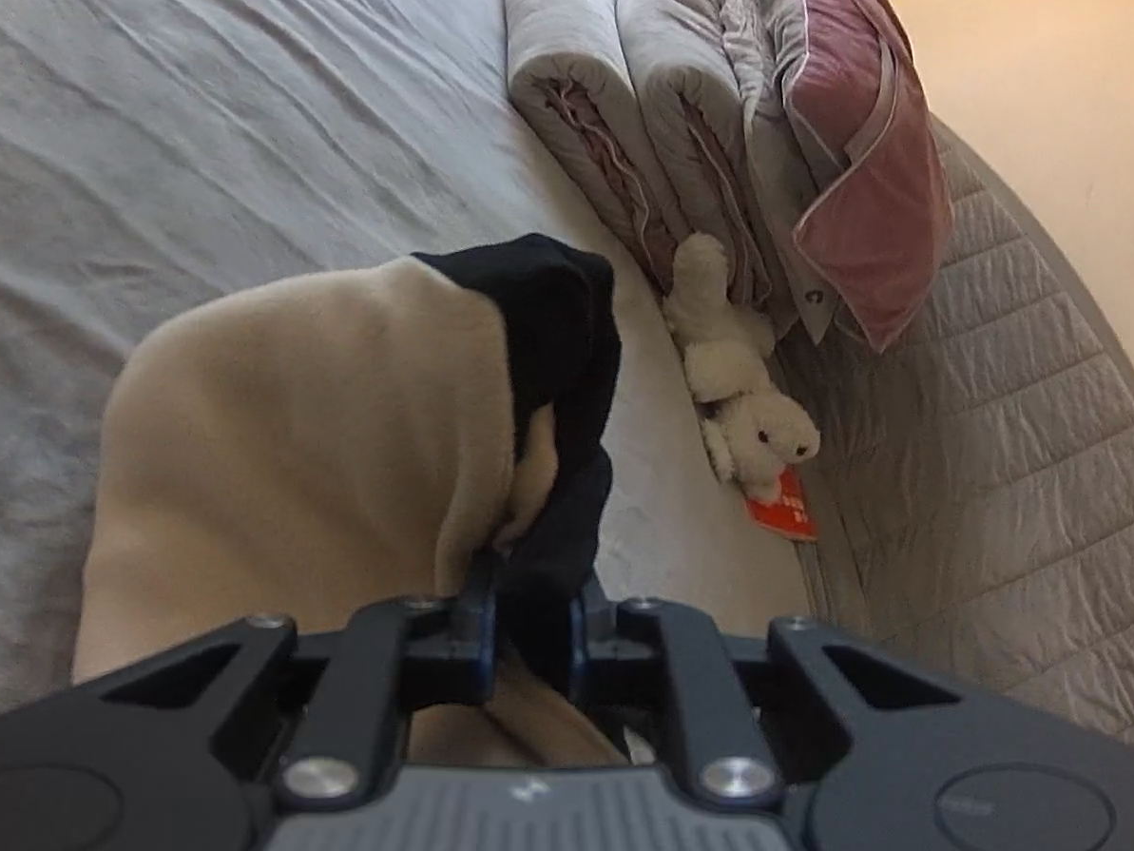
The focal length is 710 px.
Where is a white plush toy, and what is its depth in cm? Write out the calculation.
Pixel: (756, 430)
Opposite edges: (676, 251), (778, 477)
Size in the image = sqrt((778 - 676)^2 + (477 - 251)^2) = 248 px
Real size: about 30.3 cm
Distance = focal length * real size / size in the image = 710 * 30.3 / 248 = 86.7 cm
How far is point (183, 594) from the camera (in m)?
0.15
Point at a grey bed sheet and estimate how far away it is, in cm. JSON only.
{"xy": [133, 30], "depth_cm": 28.2}
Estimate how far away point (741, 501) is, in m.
0.83
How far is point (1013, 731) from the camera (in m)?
0.06
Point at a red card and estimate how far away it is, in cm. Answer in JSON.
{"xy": [787, 515], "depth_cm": 90.8}
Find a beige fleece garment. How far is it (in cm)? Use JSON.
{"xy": [264, 477], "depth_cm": 15.7}
